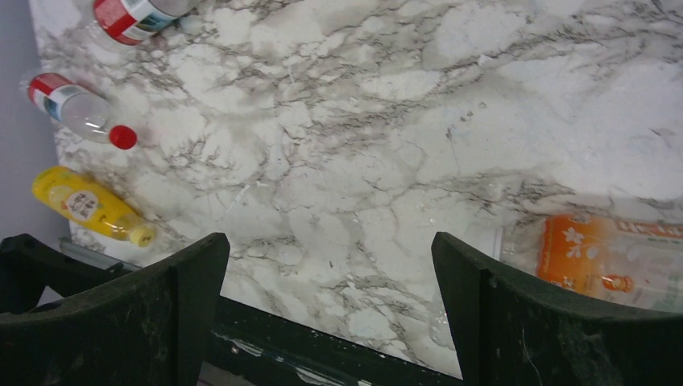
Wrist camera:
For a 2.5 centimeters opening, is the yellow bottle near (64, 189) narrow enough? no
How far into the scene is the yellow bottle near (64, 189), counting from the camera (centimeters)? 53.9 centimeters
